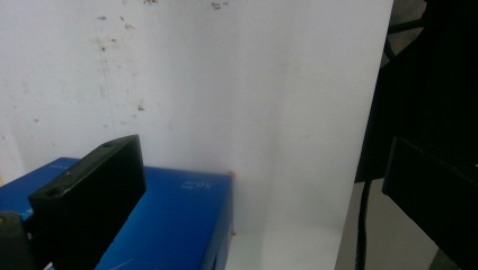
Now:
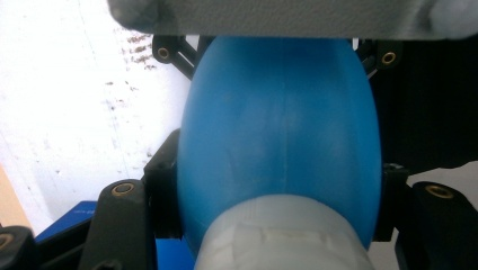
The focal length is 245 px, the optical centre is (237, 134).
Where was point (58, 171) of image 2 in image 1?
[36, 120]
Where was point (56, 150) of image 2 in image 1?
[37, 95]
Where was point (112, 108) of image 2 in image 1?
[102, 49]
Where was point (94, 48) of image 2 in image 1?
out of view
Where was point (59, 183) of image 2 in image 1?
[37, 135]
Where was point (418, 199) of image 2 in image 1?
on the gripper
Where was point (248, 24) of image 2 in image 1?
moved
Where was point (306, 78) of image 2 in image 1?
out of view
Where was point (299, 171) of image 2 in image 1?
out of view
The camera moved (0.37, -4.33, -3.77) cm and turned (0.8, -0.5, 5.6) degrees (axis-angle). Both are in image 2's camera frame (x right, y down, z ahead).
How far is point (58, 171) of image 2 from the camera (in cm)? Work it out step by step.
Match in image 1: (36, 120)
Lens distortion: small
Corrected for the turn = (36, 120) rotated by (-0.8, 0.5, -5.6) degrees = (39, 143)
Disparity in y = 143 - 171 = -28 px
Pixels from centre = 143 - 134 = 9 px
Depth = (focal length · move down - pixels from centre · move ahead) / disparity = (245 · (-4.33) - 9 · (-3.77)) / (-28) = (-1060.85 - (-33.93)) / (-28) = -1026.92 / (-28) = 36.7 cm
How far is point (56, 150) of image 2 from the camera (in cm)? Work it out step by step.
Match in image 1: (37, 95)
Lens distortion: small
Corrected for the turn = (37, 95) rotated by (-0.8, 0.5, -5.6) degrees = (38, 118)
Disparity in y = 118 - 150 = -32 px
Pixels from centre = 118 - 134 = -16 px
Depth = (focal length · move down - pixels from centre · move ahead) / disparity = (245 · (-4.33) - (-16) · (-3.77)) / (-32) = (-1060.85 - 60.32) / (-32) = -1121.17 / (-32) = 35.0 cm
